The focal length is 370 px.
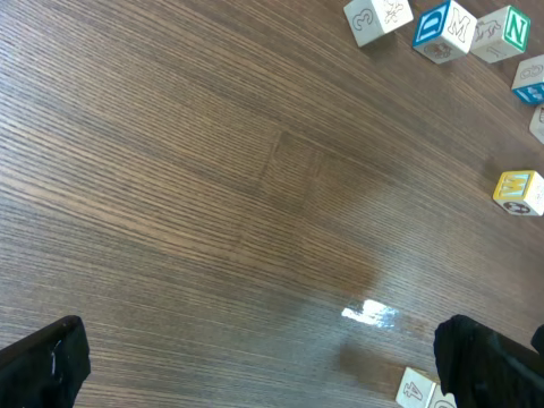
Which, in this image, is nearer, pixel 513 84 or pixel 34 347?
pixel 34 347

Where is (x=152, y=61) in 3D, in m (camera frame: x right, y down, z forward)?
(-0.070, -0.083, 0.214)

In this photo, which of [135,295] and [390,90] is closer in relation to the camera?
[135,295]

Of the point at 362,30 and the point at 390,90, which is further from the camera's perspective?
the point at 390,90

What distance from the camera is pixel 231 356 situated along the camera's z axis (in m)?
0.24

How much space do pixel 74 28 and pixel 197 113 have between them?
79 millimetres

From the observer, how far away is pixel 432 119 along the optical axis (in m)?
0.31

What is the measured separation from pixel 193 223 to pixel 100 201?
54 millimetres

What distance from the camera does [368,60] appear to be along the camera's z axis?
0.28 m

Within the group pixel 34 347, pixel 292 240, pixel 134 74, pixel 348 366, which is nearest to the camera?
pixel 34 347

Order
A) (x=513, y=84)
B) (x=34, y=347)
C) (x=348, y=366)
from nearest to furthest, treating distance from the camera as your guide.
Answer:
(x=34, y=347) < (x=348, y=366) < (x=513, y=84)

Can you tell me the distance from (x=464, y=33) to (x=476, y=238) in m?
0.17

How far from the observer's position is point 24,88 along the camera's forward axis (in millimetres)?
189

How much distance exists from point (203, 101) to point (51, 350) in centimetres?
17.6

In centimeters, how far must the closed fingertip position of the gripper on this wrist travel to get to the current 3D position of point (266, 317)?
16.2

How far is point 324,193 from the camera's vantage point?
0.872 ft

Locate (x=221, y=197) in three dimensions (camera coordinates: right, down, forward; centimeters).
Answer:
(-3.2, -0.4, 23.5)

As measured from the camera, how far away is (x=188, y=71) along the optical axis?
223 mm

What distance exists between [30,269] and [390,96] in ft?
0.88

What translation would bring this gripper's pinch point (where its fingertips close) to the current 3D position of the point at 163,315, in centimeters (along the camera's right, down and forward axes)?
(-6.4, 3.4, 12.8)

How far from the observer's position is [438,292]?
1.040 ft

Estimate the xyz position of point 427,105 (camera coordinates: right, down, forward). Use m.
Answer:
(0.128, -0.081, 0.303)

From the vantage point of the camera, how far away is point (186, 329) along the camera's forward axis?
0.750ft

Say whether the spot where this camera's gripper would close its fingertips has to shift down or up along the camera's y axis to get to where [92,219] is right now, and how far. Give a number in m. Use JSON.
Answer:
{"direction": "up", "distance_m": 0.025}

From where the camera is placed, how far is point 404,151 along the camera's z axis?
0.29 metres

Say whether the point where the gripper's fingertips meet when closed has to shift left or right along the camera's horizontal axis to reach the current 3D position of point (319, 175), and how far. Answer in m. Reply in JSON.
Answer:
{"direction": "right", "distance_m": 0.035}

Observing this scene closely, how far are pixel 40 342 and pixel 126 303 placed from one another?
0.14m
